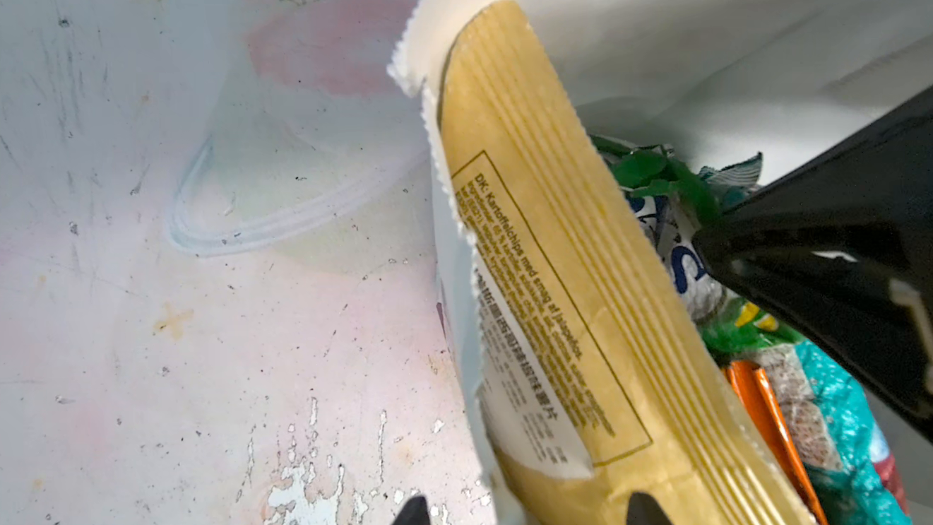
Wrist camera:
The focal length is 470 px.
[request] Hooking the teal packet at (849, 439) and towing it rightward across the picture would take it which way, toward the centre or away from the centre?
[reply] away from the centre
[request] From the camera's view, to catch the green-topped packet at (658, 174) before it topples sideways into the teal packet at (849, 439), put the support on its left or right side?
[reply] right
